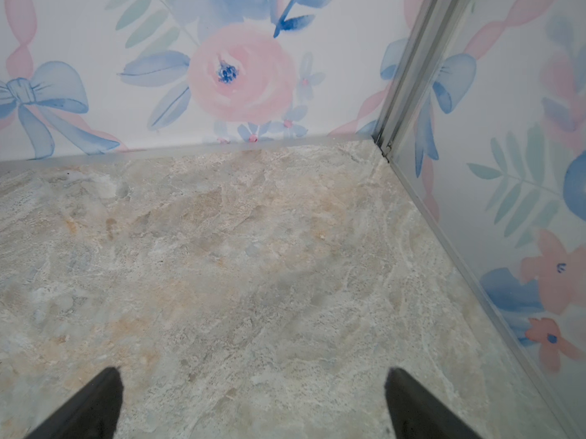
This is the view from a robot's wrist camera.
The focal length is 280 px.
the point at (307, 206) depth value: 34.6 cm
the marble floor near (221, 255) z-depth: 28.9 cm
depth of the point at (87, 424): 6.8 cm
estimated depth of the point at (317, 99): 42.7 cm
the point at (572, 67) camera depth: 24.8 cm
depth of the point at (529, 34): 27.3 cm
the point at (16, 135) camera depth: 33.6 cm
